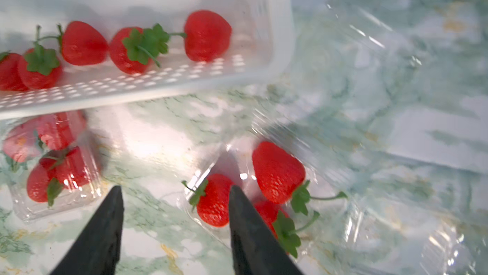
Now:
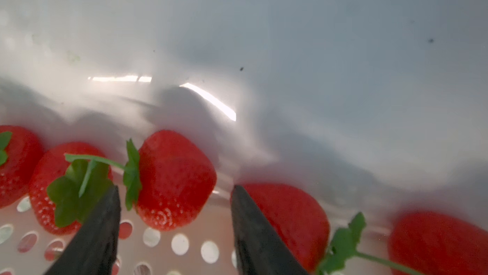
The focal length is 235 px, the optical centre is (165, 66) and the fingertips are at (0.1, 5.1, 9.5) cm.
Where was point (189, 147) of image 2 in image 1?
[87, 26]
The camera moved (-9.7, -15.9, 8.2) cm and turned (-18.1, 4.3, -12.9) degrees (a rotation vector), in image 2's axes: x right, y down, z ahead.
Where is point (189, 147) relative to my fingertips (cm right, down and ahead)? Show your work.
Same point in image 1: (87, 26)
Lens distortion: small
Corrected for the turn = (87, 26) rotated by (18.1, -4.3, 12.9) degrees = (77, -82)
Shift in y = -82 − 147 = -229 px
Pixels from centre = -82 − 66 = -148 px
Depth = (focal length × move down − pixels from centre × move ahead) / shift = (235 × (-15.9) − (-148) × 8.2) / (-229) = (-3736.5 − (-1213.6)) / (-229) = -2522.9 / (-229) = 11.0 cm
Right of the camera ≈ 1.1 cm
Down from the camera ≈ 3.6 cm
From the fingertips = (right, down, depth) − fingertips = (1.1, 3.6, 11.0) − (0.1, 5.1, 9.5) = (1.0, -1.5, 1.5) cm
Between the fingers? no
